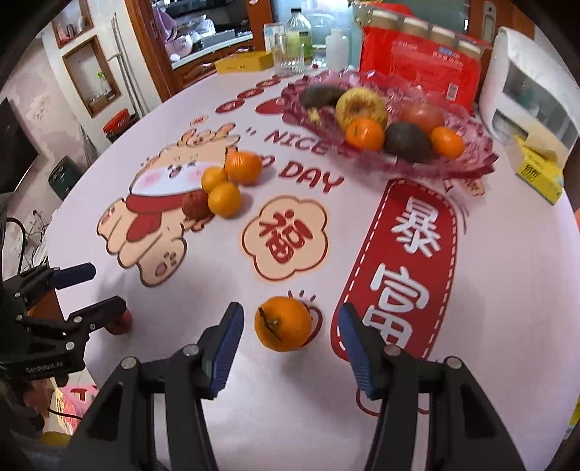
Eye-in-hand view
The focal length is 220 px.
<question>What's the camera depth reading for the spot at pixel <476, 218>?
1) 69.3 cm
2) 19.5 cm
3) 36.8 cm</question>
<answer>2</answer>
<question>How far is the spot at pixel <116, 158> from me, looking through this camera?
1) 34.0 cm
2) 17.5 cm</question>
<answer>1</answer>
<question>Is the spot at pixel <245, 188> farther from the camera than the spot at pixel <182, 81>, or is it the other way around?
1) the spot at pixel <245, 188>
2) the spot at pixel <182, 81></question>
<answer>2</answer>
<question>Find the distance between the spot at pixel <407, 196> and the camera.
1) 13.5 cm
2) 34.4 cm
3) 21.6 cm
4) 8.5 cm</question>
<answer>3</answer>
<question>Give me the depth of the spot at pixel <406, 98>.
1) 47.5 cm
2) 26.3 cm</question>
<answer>2</answer>
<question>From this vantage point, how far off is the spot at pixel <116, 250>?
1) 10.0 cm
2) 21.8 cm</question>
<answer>2</answer>
